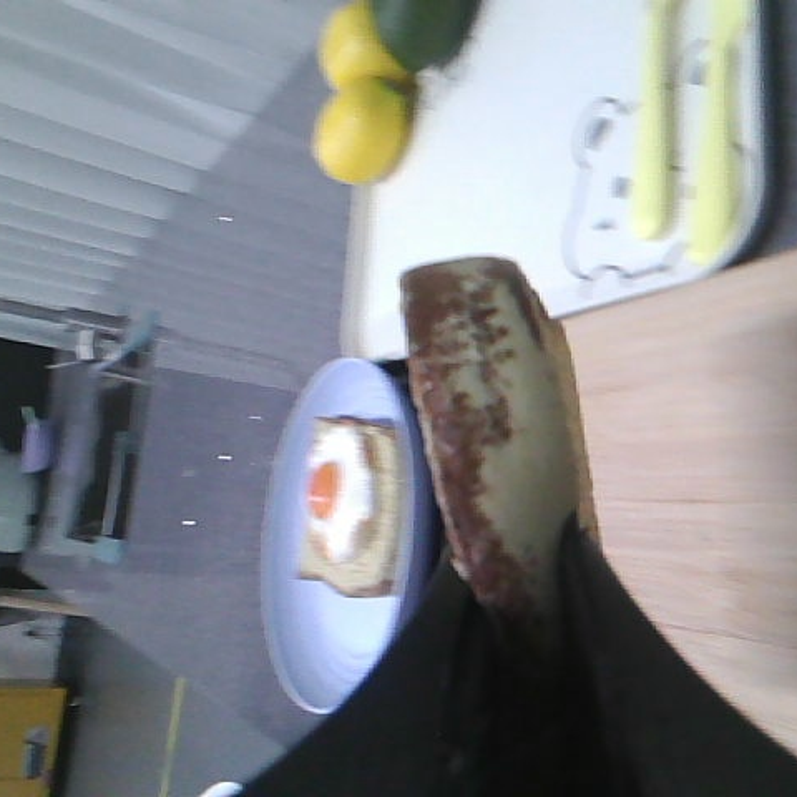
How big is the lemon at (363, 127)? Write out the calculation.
True span ≈ 7.7 cm
Opposite edges: (338, 178), (386, 81)
Span in pixels = √((386 − 338)² + (178 − 81)²) = 108 px
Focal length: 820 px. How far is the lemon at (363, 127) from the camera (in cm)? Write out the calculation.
Depth = focal length × true span / span in pixels = 820 × 7.7 / 108 = 58.5 cm
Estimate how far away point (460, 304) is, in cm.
10.8
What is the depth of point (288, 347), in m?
0.747
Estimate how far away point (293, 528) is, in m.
0.618
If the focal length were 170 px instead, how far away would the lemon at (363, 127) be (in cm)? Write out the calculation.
Depth = focal length × true span / span in pixels = 170 × 7.7 / 108 = 12.1 cm
